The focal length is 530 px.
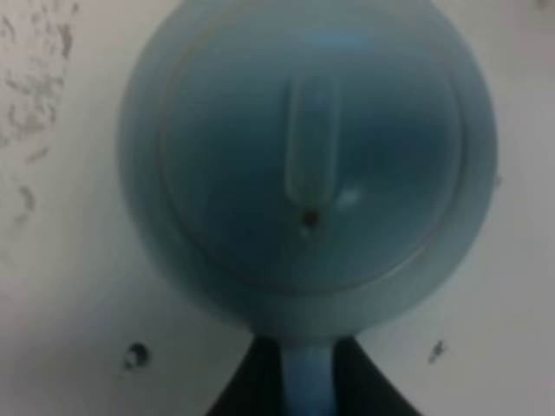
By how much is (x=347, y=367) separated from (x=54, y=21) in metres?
0.139

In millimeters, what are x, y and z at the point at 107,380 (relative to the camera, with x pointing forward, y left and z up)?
(204, 66, -66)

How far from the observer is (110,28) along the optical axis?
6.84 inches

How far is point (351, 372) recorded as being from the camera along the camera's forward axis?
9.8cm

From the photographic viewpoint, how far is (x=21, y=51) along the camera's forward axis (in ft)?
0.547

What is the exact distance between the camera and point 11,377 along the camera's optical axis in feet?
0.630

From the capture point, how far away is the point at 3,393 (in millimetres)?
192

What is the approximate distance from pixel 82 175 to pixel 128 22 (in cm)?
5.3

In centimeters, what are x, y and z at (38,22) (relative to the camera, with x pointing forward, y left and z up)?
(16.6, 7.5, 5.8)

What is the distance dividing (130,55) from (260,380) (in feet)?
0.414

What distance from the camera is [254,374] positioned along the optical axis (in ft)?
0.316

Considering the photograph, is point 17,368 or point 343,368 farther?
point 17,368

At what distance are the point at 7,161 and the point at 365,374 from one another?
137 millimetres

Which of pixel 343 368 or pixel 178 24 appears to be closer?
pixel 343 368

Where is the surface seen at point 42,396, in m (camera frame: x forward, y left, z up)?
(0.198, 0.088, -0.070)

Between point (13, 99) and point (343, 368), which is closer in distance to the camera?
point (343, 368)

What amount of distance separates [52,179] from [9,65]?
0.038 m

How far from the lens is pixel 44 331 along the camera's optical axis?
191 mm

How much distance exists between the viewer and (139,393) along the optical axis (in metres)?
0.209

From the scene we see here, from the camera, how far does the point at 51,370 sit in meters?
0.196

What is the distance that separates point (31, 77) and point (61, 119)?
15 millimetres
